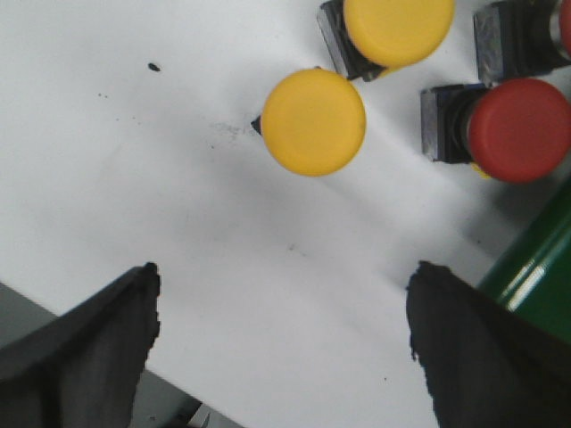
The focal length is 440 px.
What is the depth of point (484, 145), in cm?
16.3
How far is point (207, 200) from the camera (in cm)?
23.5
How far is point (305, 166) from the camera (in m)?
0.159
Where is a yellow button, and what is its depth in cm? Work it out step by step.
Position in the image: (314, 120)
Edge pixels: (313, 69), (313, 175)
Size in pixels = 175 - 69 = 106 px
Actual size ≈ 3.7 cm
Distance from the camera = focal length × actual size / size in pixels = 440 × 3.7 / 106 = 15.4 cm
